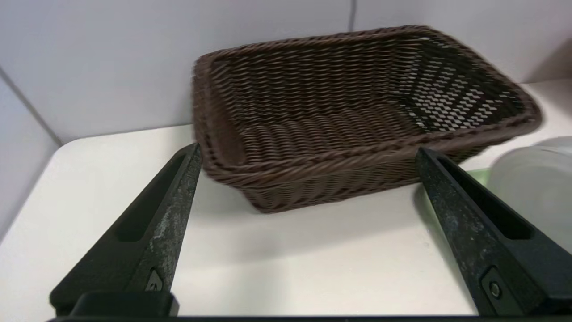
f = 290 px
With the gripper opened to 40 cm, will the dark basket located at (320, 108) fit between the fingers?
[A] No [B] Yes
B

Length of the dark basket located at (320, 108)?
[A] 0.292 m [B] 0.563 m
A

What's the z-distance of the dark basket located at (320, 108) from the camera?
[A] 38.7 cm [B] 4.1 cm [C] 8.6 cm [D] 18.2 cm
A

